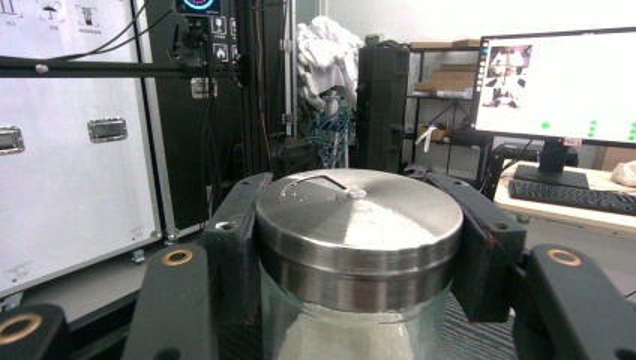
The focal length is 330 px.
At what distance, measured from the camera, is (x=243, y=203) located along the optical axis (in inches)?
3.30

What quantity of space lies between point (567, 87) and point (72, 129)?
193.7 centimetres

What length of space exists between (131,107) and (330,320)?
1800 mm

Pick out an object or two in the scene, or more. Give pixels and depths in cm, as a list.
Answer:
- brushed steel lid (357,218): 7.5 cm
- monitor (560,83): 107.8 cm

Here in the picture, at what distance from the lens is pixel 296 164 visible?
6.274ft

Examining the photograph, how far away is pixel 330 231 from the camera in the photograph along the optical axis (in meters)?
0.069

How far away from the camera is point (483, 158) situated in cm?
252.6

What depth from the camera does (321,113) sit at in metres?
2.371

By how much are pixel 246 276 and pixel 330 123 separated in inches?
86.50

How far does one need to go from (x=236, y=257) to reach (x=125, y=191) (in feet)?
6.007

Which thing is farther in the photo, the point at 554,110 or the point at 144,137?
the point at 144,137

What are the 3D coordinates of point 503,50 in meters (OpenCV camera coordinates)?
(0.666, -0.463, 1.163)

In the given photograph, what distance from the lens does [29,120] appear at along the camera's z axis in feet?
4.273

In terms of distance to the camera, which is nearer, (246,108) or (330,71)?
(246,108)

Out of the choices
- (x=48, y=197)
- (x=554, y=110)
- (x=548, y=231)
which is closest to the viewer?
(x=554, y=110)

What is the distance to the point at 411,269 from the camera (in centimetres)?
6.7

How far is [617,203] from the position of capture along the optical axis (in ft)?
3.117

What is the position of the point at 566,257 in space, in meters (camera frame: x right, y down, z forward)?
(0.050, 0.016, 0.065)
